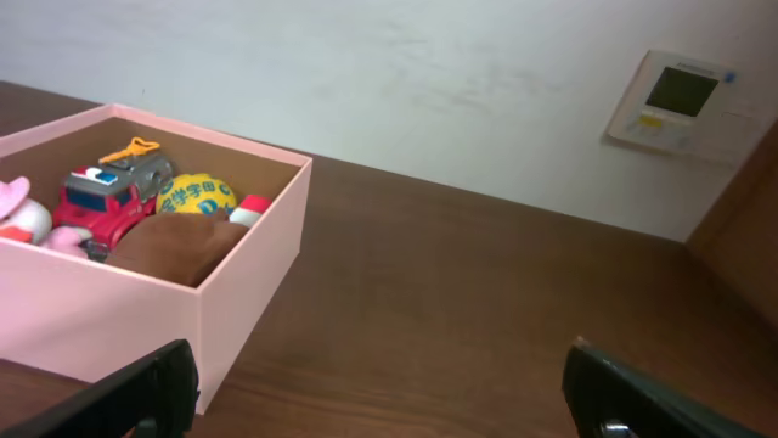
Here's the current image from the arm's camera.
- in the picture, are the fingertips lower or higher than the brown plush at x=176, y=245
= lower
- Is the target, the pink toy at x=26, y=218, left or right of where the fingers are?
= left
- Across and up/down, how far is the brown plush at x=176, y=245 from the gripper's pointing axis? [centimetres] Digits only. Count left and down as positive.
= 13.6, 5.1
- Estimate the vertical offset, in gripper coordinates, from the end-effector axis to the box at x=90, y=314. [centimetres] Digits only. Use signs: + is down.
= 6.0
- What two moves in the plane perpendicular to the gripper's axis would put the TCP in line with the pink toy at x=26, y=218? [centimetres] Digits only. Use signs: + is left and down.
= 21.6, 2.7
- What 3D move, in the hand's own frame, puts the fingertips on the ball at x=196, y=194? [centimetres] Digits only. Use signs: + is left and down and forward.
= 15.9, 4.7, 23.2
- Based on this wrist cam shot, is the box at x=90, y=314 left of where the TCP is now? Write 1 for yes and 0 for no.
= 1
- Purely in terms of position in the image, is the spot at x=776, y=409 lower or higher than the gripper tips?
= lower
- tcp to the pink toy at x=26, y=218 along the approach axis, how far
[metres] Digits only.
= 0.139
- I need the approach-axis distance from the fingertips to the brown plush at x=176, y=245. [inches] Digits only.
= 6.0
